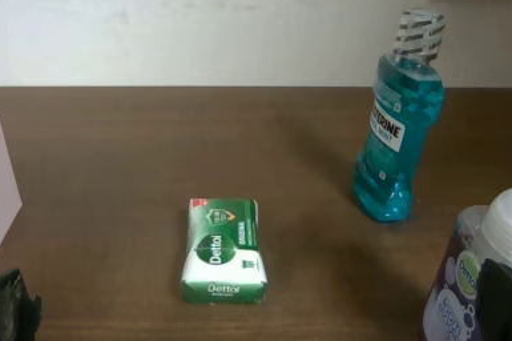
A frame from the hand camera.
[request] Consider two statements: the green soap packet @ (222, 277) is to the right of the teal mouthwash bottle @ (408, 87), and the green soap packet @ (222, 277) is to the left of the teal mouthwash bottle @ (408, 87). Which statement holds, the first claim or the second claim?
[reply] The second claim
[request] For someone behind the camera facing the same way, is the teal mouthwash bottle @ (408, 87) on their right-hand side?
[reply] Yes
